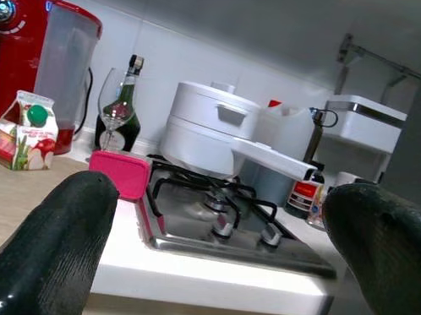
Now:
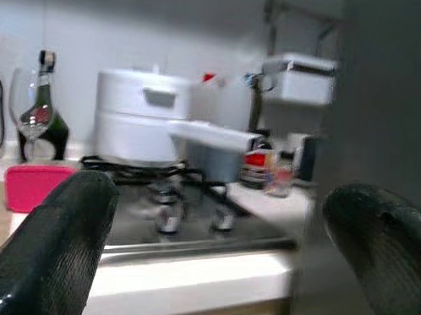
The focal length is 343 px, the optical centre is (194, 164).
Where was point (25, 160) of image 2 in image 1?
[99, 146]
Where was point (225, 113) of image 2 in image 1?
[284, 140]
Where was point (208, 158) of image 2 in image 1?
[261, 179]
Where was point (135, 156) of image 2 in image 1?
[197, 163]
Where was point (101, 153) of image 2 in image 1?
[166, 154]
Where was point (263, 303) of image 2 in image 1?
out of view
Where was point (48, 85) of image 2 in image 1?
[132, 86]
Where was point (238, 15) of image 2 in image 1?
[314, 51]
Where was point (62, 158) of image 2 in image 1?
[130, 151]
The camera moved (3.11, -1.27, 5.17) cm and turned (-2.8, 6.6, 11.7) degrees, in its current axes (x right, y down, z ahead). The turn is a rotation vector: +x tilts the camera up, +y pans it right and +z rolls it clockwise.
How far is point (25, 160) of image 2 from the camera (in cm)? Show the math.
Match in image 1: (99, 146)
Lens distortion: small
With the camera's turn undone = (99, 146) rotated by (2.8, -6.6, -11.7) degrees = (51, 153)
Disparity in x = 51 - 25 = 26 px
Pixels from centre = 51 - 194 = -143 px
Depth = (focal length · move right - pixels from centre · move ahead) / disparity = (343 · 3.11 - (-143) · 5.17) / 26 = (1066.73 - (-739.31)) / 26 = 1806.04 / 26 = 69.5 cm
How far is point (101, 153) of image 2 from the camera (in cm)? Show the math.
Match in image 1: (166, 154)
Lens distortion: small
With the camera's turn undone = (166, 154) rotated by (2.8, -6.6, -11.7) degrees = (123, 147)
Disparity in x = 123 - 101 = 22 px
Pixels from centre = 123 - 194 = -71 px
Depth = (focal length · move right - pixels from centre · move ahead) / disparity = (343 · 3.11 - (-71) · 5.17) / 22 = (1066.73 - (-367.07)) / 22 = 1433.8 / 22 = 65.2 cm
